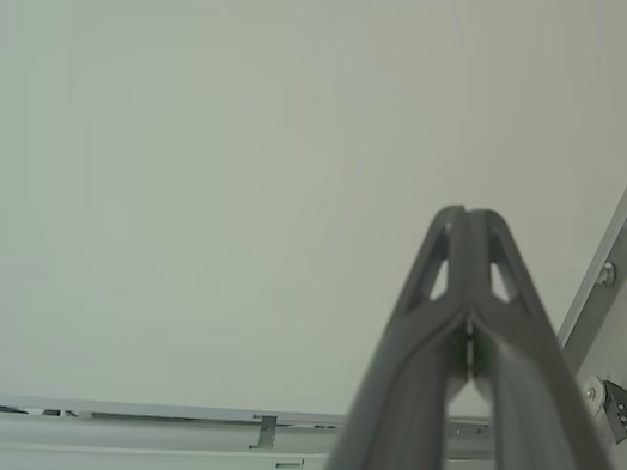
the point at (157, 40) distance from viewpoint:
61.8 cm
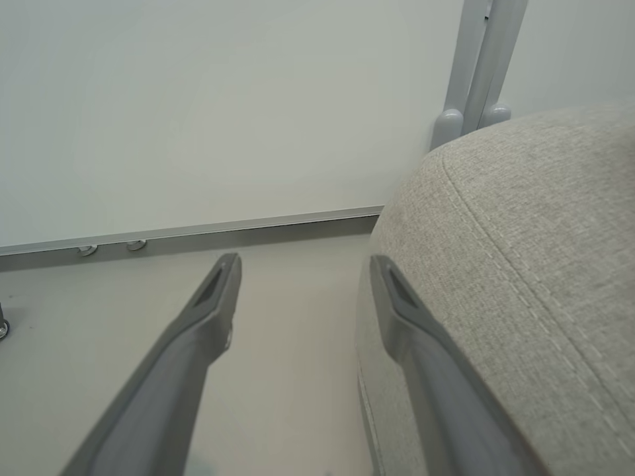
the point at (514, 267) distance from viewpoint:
13.5 cm
